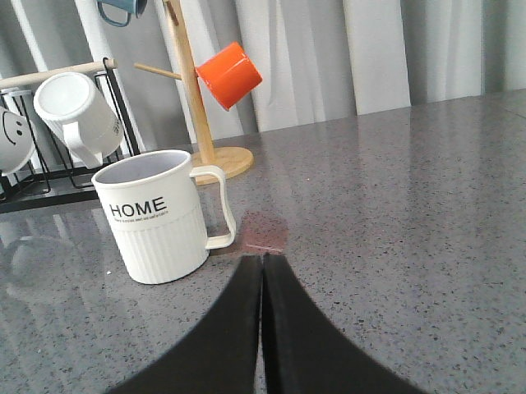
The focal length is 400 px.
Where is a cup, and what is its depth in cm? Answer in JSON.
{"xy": [146, 192], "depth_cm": 31.3}
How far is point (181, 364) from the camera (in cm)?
6.3
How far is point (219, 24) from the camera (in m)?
0.70
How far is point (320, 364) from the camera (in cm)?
6.3
